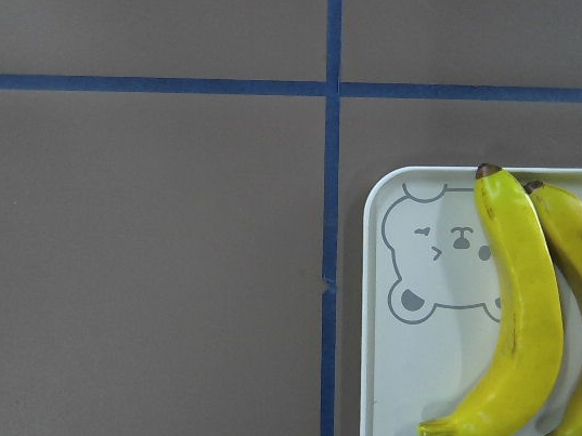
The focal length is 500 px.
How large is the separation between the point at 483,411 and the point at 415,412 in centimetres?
4.6

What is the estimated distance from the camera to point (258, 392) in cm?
35.3

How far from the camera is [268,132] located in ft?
1.126

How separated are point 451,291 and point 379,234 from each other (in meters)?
0.066

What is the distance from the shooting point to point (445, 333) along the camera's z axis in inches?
14.03

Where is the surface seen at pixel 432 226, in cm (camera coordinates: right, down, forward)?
(9.9, 0.6, 35.2)

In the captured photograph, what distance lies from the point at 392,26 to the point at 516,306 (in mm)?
204

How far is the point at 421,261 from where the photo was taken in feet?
1.156

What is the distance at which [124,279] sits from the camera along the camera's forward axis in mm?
344

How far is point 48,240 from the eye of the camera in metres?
0.340

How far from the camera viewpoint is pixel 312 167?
1.136ft

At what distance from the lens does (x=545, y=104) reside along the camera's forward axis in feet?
1.158

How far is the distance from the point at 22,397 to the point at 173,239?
5.93 inches

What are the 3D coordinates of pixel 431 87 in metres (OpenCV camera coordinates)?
(0.097, -0.090, 0.348)

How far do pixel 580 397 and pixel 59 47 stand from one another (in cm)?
42.9

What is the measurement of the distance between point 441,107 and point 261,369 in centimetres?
22.1

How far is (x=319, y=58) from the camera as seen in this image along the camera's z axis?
13.48 inches

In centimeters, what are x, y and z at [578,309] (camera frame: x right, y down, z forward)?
(20.7, 6.7, 36.4)
